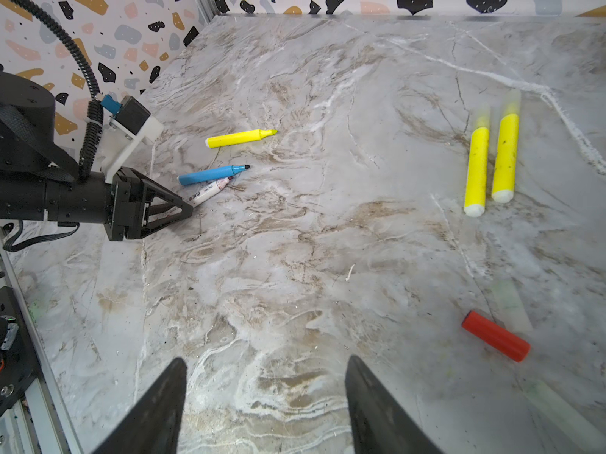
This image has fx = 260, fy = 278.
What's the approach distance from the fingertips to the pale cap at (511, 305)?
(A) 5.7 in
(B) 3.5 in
B
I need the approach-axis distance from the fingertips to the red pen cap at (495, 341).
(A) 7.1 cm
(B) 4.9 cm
A
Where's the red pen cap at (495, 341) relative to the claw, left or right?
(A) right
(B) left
A
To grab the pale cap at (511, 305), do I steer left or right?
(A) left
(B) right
B
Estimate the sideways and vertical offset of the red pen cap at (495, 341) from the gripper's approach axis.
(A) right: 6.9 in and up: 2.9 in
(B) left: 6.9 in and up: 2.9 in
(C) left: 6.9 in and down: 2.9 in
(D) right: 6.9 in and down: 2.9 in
D
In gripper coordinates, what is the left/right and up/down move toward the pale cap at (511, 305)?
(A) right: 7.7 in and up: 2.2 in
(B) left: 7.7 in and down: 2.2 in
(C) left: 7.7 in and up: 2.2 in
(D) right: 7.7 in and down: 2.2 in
D
